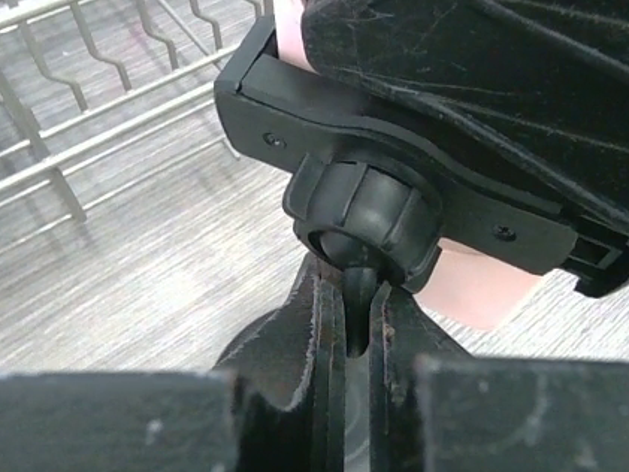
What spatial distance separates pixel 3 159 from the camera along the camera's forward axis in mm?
349

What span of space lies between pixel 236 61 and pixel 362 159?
0.105 ft

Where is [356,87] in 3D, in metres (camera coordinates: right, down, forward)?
(0.007, -0.026, 0.100)

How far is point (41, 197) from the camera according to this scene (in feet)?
1.116

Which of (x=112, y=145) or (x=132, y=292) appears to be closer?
(x=132, y=292)

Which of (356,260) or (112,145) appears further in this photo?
(112,145)

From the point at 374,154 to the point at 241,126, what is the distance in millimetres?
30

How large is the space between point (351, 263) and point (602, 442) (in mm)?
87

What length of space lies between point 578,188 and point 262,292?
0.247 metres

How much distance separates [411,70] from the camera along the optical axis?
0.293ft

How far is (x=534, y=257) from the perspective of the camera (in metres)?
0.115

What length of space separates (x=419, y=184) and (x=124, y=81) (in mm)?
246

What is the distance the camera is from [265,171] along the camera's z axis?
1.168ft

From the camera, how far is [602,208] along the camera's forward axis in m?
0.081

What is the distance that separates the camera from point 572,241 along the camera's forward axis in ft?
0.346

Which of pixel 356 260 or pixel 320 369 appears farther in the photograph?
pixel 356 260

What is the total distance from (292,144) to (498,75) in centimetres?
4.9

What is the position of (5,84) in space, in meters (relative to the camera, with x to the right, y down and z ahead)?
(-0.104, -0.051, 0.205)

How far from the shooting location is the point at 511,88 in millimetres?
82

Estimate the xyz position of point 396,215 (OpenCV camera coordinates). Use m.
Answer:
(0.016, -0.004, 0.110)

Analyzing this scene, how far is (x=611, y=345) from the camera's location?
31.0 centimetres

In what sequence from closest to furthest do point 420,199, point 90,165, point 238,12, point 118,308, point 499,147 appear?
point 499,147
point 420,199
point 118,308
point 90,165
point 238,12

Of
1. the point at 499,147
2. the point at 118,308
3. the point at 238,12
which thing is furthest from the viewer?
the point at 238,12
